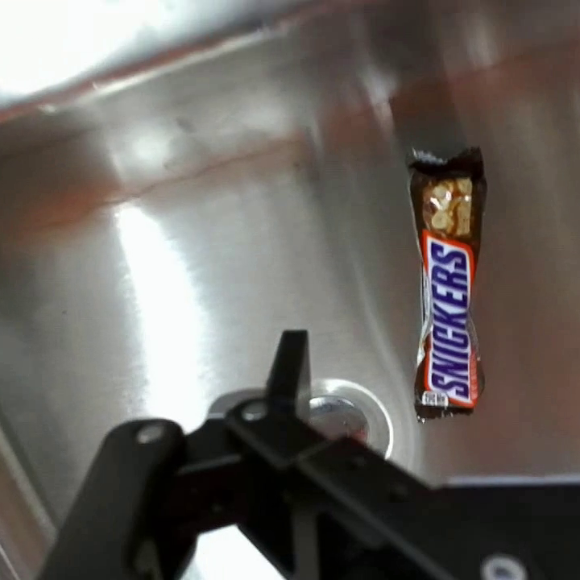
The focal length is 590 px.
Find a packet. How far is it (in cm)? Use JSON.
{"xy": [450, 313], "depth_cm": 27.0}
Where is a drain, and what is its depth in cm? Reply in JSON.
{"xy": [351, 413], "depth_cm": 31.3}
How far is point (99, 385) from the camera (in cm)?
31.1
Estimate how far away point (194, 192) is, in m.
0.28
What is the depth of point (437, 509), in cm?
8.0
